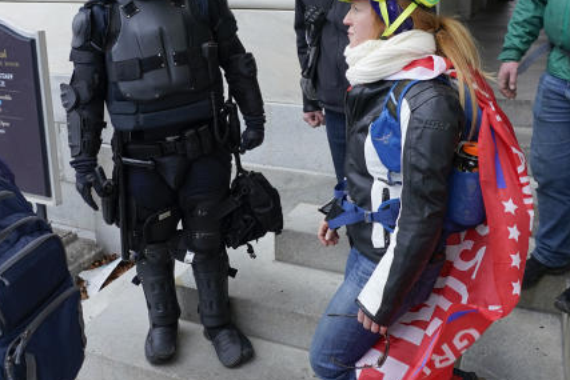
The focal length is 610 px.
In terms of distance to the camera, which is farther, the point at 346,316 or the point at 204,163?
the point at 204,163

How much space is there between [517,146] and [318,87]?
1.61 m

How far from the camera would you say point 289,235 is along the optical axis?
147 inches

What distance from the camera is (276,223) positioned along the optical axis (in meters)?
3.06

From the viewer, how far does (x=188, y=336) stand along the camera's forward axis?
3.38 m

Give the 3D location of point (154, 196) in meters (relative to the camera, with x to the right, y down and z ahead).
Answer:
(-0.61, 0.02, 2.90)

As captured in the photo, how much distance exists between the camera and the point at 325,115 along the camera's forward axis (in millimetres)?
3354

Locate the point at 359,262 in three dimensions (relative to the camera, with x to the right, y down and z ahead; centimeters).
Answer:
(26, 24, 216)

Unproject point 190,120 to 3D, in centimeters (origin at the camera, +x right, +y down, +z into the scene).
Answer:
(-44, -33, 283)

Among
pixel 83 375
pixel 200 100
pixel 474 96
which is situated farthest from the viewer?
pixel 83 375

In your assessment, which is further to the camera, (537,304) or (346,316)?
(537,304)

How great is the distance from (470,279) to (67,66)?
169 inches

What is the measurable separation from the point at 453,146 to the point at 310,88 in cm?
165

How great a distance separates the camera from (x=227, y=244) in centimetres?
307

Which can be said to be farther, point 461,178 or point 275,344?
point 275,344

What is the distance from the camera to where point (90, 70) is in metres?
2.76

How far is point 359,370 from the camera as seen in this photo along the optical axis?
2.08 meters

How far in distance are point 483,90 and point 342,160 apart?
165 centimetres

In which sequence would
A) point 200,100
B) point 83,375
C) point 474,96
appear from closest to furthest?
1. point 474,96
2. point 200,100
3. point 83,375

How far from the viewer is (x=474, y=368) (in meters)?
2.83

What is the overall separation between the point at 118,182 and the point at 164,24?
0.77 metres

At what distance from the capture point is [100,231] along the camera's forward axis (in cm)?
521

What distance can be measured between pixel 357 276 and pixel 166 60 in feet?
4.24
